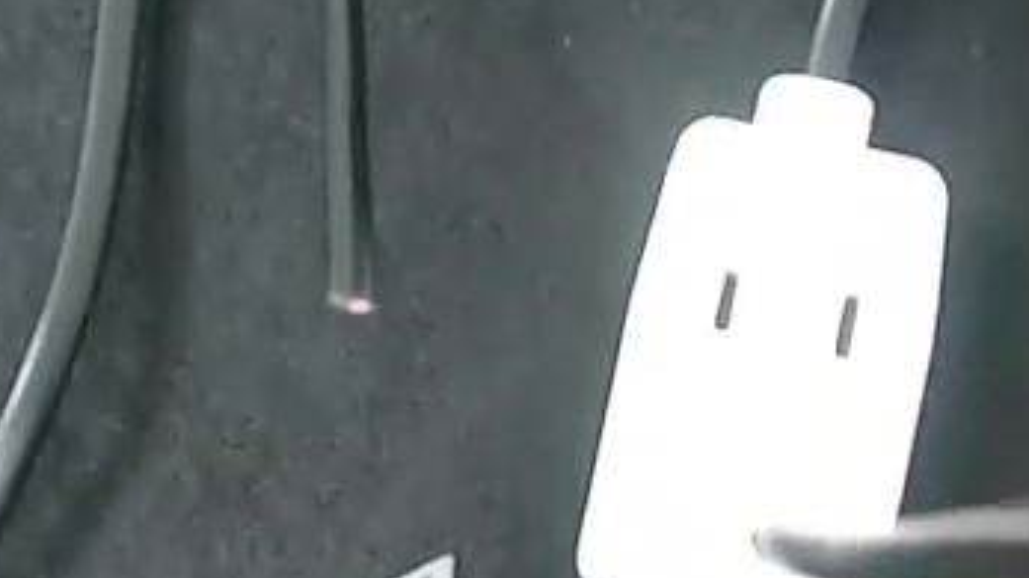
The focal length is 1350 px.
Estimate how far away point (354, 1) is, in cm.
15.9
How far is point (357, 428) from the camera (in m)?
0.154
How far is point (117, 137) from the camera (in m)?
0.159
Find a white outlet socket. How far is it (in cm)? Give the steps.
Location: (766, 366)
Opposite edges: (623, 323), (922, 386)
Size in pixels = √((922 - 623)² + (386 - 323)²) = 306 px
Real size ≈ 2.8 cm
Distance from the camera = focal length × real size / size in pixels = 1350 × 2.8 / 306 = 12.4 cm
